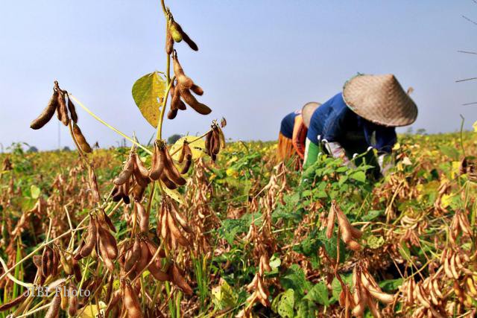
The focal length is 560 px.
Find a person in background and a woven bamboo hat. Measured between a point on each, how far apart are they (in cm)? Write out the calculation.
Person in background: at (360, 121), depth ≈ 301.1 cm
Woven bamboo hat: at (380, 100), depth ≈ 287.7 cm
Gap across the image ≈ 12.5 cm
Depth gap = 301.1 − 287.7 = 13.4 cm
Total distance = √(gap across the image² + depth gap²) = √(12.5² + 13.4²) = 18.3 cm
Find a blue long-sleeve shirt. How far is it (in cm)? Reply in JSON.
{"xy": [348, 127], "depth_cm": 311.9}
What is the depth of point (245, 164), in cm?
217.4
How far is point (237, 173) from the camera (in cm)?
225.0
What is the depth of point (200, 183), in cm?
185.5
